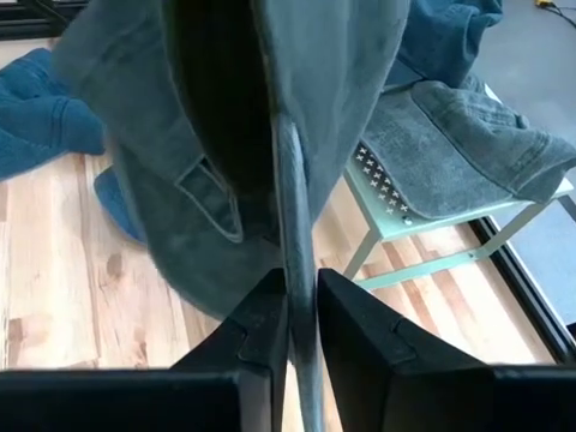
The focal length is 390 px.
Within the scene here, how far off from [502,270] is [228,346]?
0.547 meters

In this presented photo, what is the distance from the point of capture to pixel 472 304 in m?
0.495

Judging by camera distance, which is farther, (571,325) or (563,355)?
(571,325)

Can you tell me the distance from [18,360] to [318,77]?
0.427m

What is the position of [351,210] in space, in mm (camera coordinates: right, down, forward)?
(86, -7, 540)

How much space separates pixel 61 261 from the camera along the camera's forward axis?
0.434 metres

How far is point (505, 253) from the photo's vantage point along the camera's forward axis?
1.727 feet

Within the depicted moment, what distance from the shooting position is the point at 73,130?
1.619 ft

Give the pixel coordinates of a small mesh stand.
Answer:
(389, 191)

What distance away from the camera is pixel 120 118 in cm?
14.3

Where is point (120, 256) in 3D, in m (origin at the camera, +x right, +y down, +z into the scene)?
(-0.198, 0.047, 0.450)

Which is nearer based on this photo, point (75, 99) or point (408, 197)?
point (408, 197)

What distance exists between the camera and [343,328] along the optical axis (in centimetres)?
8.0

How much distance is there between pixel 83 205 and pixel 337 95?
45.2 centimetres

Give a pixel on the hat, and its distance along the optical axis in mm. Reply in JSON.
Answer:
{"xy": [292, 259], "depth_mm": 94}

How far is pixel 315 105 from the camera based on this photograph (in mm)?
106

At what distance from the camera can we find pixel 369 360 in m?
0.067

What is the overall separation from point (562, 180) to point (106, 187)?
1.603 feet

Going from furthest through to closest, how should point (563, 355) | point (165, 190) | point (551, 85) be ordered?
1. point (551, 85)
2. point (563, 355)
3. point (165, 190)
